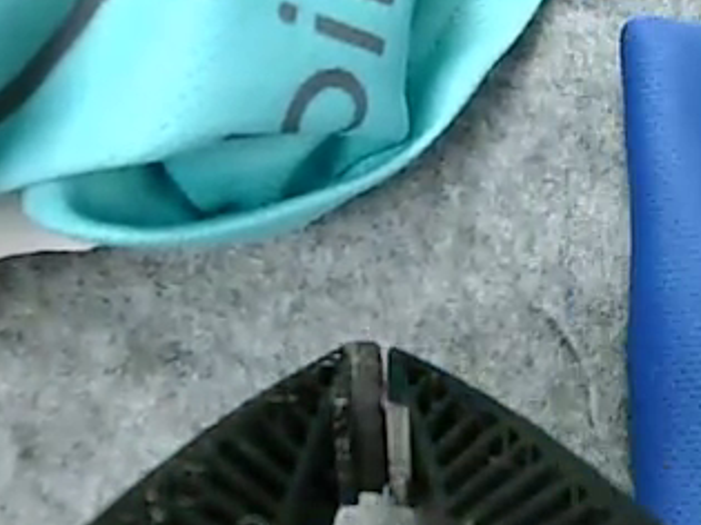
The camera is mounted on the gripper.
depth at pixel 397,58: 135 mm
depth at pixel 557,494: 100 mm
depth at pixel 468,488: 103 mm
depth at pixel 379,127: 139 mm
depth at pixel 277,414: 120 mm
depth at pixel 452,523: 98 mm
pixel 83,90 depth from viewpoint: 119 mm
